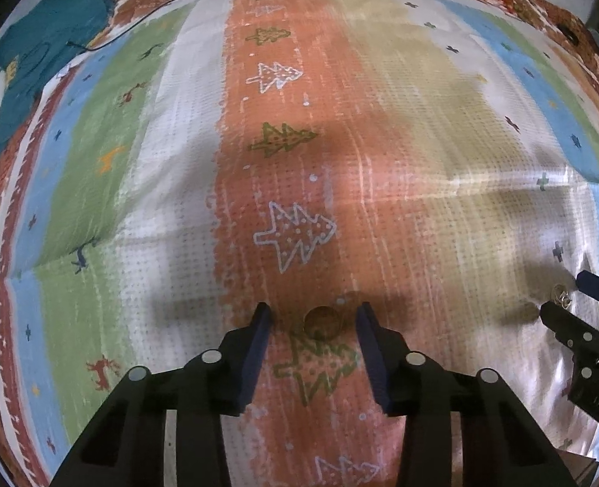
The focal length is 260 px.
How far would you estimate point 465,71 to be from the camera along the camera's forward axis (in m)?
0.162

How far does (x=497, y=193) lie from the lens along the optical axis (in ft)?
0.422

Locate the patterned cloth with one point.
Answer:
(142,206)

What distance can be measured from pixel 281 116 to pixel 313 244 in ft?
0.295

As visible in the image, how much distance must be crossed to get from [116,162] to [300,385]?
19.7 cm

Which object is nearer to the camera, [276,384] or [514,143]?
[276,384]

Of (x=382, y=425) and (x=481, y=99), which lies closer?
(x=382, y=425)

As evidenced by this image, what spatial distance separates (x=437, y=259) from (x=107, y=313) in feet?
0.640

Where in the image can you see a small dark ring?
(323, 322)

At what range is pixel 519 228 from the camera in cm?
12.2

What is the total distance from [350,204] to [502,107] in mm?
180

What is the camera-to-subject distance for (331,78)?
0.532ft

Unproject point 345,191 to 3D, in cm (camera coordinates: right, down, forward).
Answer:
(2.5, -2.8, 13.4)

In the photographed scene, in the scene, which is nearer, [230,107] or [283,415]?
[283,415]

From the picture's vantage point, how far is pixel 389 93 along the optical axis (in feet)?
0.510

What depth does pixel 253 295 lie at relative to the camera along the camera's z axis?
12.2cm

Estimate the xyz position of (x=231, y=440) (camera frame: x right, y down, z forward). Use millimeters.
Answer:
(-36, 99, 98)

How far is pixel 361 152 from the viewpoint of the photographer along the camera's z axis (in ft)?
0.451

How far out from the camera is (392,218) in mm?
131
